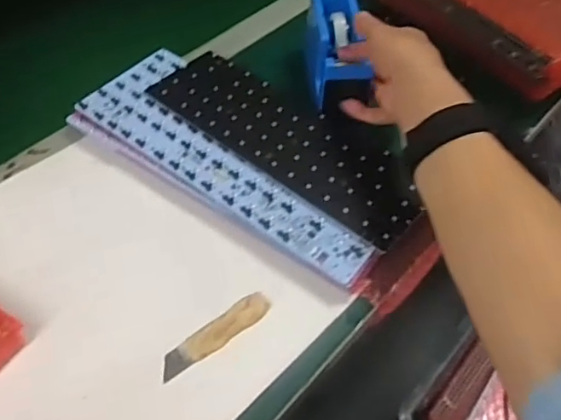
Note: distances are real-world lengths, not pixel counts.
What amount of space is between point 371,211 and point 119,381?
0.771 feet

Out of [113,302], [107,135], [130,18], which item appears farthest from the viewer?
[130,18]

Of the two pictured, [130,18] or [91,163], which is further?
[130,18]

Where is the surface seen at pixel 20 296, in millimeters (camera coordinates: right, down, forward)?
(-195, 65, 440)

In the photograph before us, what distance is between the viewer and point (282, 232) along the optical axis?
46.4 cm

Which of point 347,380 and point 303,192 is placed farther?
point 347,380

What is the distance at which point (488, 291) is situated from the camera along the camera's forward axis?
0.351 meters

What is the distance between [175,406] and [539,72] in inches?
17.14

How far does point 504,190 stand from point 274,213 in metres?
0.181

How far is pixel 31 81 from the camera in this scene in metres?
0.806

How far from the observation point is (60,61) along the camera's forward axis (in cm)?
84.5

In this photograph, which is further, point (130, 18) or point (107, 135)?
point (130, 18)

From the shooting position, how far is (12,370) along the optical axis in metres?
0.418

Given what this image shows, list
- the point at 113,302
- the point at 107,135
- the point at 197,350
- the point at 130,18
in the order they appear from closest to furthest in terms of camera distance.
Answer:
1. the point at 197,350
2. the point at 113,302
3. the point at 107,135
4. the point at 130,18

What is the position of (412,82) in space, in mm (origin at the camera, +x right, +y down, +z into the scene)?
(98, -96, 435)

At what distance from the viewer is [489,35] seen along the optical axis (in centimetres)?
58.6

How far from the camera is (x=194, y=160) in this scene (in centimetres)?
50.8

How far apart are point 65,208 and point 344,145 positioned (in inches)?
9.78

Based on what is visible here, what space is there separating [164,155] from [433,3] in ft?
1.124

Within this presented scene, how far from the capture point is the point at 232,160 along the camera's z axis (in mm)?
508

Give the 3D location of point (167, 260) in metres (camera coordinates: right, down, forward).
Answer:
(-0.096, 0.041, 0.498)

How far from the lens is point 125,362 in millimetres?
464

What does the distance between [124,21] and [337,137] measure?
557mm
